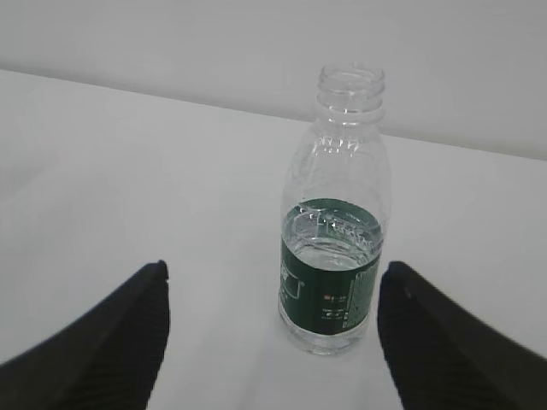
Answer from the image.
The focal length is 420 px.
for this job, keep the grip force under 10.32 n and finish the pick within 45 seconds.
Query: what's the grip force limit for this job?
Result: the grip force should stay under 10.32 n.
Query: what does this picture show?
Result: it shows a clear, green-labelled bottle without a cap standing on a white surface, with a gripper's two dark fingers in the foreground.
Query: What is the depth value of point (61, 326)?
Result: Approximately 28.3 centimetres
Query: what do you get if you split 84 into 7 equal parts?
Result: each part is 12.
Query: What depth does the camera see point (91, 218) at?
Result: Approximately 37.6 centimetres
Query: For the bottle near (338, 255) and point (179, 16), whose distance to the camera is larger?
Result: Point (179, 16)
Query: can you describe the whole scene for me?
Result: a clear plastic bottle with a dark green label stands uncapped on a plain white surface, with a pale grey wall behind it. two dark gripper fingers reach in from the bottom corners, one on each side. nothing else is sitting on the surface.
